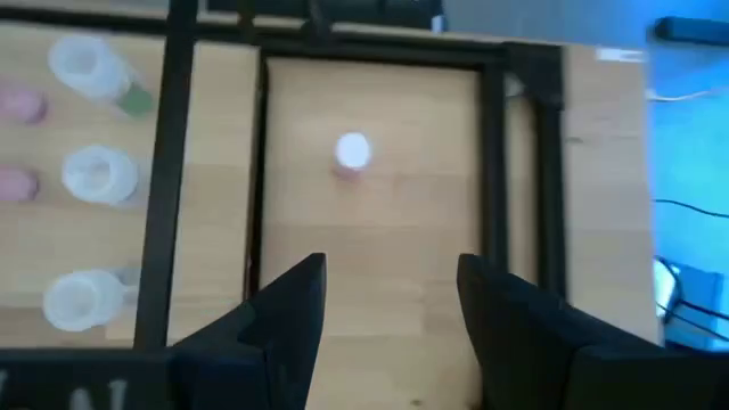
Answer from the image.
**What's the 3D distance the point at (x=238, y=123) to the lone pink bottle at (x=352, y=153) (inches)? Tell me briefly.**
3.5 inches or so.

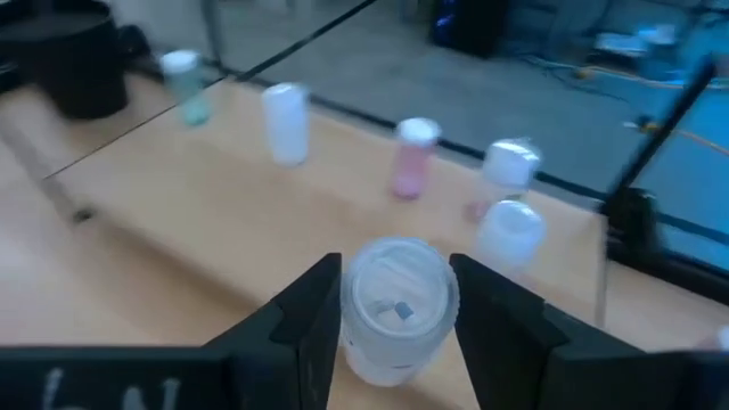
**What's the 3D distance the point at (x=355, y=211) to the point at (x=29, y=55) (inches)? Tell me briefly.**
13.9 inches or so.

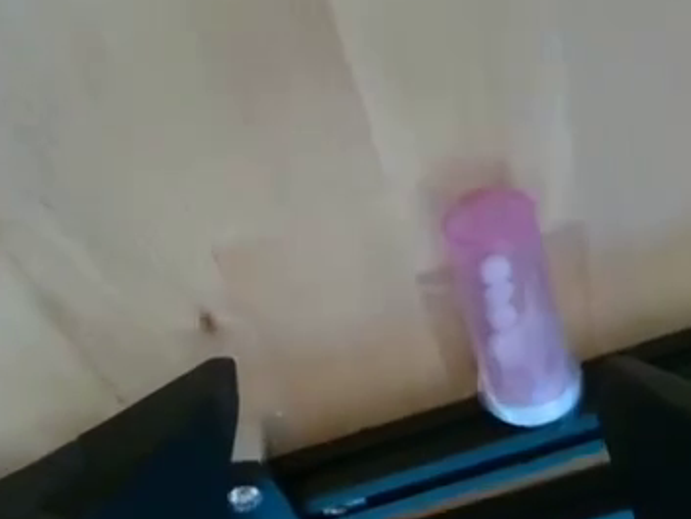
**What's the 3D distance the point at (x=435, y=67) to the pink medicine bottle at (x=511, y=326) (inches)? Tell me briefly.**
2.9 inches or so.

